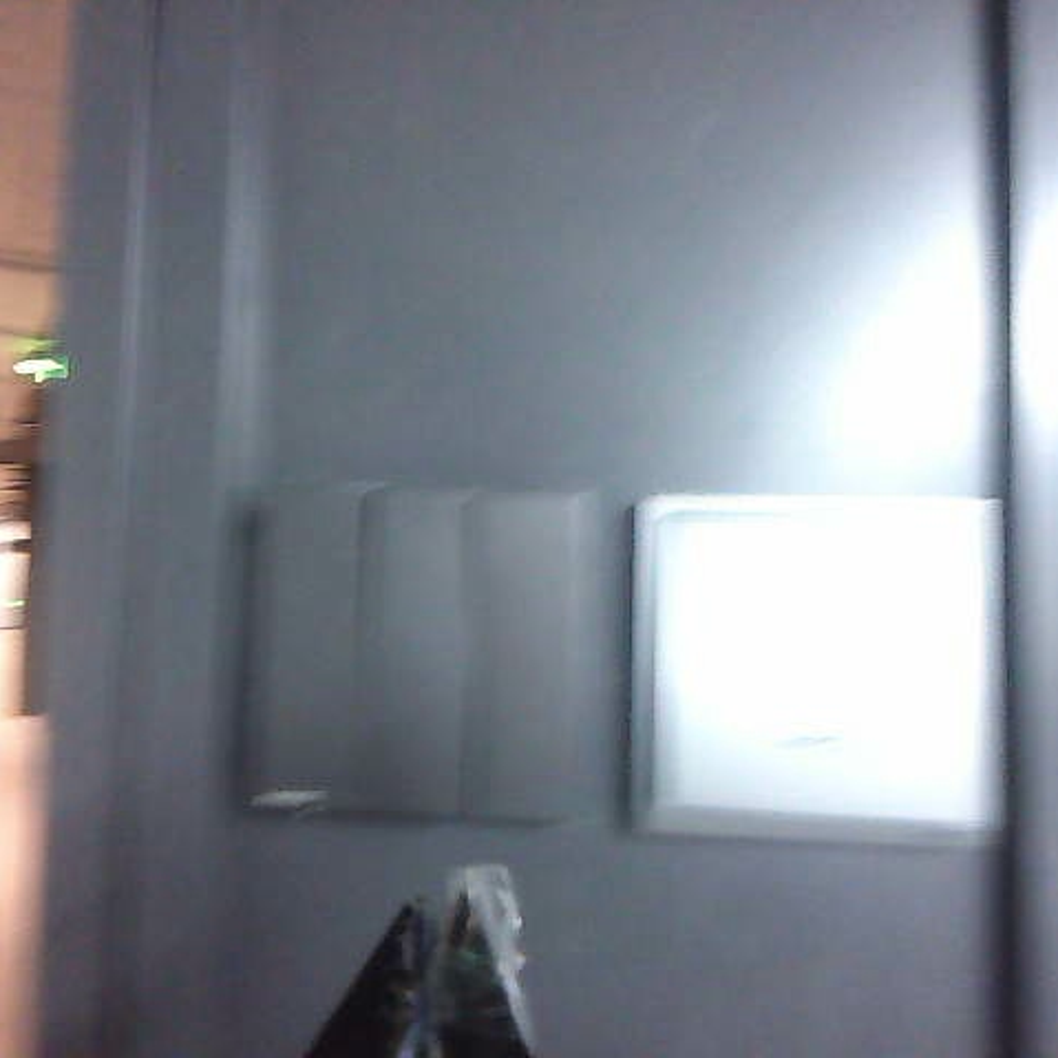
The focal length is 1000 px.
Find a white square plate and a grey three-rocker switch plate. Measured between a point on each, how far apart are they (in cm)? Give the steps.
White square plate: at (818, 668), depth ≈ 31.0 cm
Grey three-rocker switch plate: at (420, 652), depth ≈ 31.2 cm
Difference across the image ≈ 12.3 cm
Depth difference = 31.2 - 31.0 = 0.2 cm
Total distance = √(difference across the image² + depth difference²) = √(12.3² + 0.2²) = 12.3 cm
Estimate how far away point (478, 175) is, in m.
0.327
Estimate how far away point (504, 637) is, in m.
0.311
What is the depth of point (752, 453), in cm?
31.6
